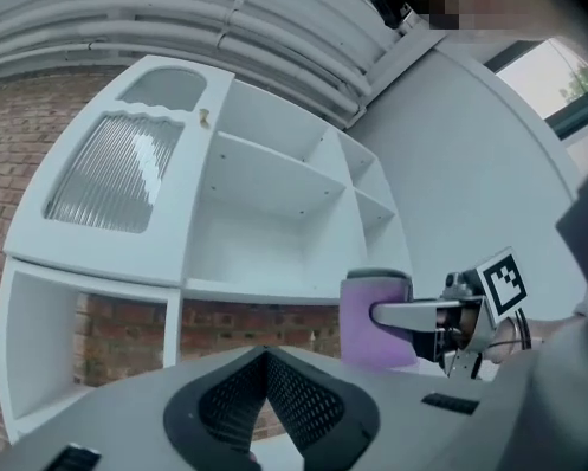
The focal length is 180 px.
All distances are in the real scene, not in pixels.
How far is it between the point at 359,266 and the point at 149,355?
624 millimetres

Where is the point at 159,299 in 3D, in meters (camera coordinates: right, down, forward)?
(-0.178, 0.084, 0.187)

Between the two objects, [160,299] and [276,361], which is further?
[160,299]

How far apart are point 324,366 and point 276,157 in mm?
436

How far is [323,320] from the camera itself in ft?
2.298

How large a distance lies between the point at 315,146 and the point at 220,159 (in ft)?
1.526

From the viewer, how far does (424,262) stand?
83.4 cm

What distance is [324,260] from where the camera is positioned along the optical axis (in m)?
0.565

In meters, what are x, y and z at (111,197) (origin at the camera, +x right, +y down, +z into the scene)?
(-0.264, -0.066, 0.184)

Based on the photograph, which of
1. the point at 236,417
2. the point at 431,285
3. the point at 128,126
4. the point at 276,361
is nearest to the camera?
the point at 236,417

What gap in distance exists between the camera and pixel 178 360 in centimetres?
17.2

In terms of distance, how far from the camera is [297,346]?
59.3cm

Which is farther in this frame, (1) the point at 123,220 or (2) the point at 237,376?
(1) the point at 123,220

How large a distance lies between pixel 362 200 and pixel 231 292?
1.717ft

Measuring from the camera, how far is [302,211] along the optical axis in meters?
0.652

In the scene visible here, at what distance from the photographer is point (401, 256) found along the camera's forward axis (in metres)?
0.639

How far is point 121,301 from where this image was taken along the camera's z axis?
337 millimetres

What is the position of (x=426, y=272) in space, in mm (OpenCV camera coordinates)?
(679, 172, 812)

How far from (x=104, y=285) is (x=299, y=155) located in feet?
2.653

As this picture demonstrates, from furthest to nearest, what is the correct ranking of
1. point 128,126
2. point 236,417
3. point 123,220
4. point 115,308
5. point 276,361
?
point 115,308
point 128,126
point 123,220
point 276,361
point 236,417

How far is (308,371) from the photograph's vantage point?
69mm

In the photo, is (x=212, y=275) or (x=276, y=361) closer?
(x=276, y=361)

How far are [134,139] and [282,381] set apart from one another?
0.411m
